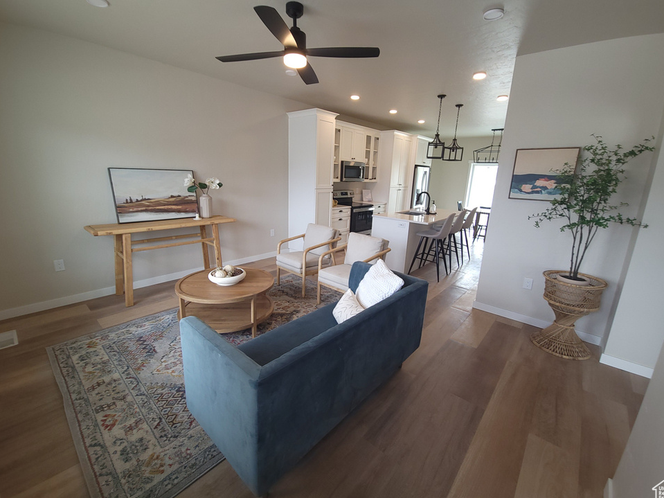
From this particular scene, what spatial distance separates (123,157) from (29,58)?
100 centimetres

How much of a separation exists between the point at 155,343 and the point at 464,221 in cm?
462

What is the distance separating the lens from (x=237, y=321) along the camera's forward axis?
2.51m

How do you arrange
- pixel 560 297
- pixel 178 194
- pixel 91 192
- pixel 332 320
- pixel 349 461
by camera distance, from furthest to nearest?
pixel 178 194, pixel 91 192, pixel 560 297, pixel 332 320, pixel 349 461

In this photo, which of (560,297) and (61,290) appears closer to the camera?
(560,297)

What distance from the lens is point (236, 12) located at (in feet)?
6.71

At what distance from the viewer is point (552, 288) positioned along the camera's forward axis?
2451 mm

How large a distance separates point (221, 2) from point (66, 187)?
233cm

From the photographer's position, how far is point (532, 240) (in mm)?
2799

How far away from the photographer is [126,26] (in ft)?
7.58

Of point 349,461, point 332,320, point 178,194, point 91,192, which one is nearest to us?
point 349,461

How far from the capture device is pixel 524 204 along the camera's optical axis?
2781mm

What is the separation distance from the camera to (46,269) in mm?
2764

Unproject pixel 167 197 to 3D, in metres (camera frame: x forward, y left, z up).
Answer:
(3.38, 2.02, 0.63)

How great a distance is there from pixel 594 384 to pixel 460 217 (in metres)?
2.77

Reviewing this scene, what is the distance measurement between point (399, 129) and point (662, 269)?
6.02 m

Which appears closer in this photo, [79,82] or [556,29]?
[556,29]

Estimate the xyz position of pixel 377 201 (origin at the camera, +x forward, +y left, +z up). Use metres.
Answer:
(6.59, -1.07, 1.14)

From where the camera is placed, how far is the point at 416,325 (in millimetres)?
2048

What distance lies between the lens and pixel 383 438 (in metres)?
1.61

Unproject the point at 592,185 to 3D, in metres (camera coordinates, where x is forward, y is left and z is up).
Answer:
(2.20, -2.03, 0.50)

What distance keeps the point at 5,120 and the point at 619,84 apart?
5.19 metres

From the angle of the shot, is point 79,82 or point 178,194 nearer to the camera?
point 79,82
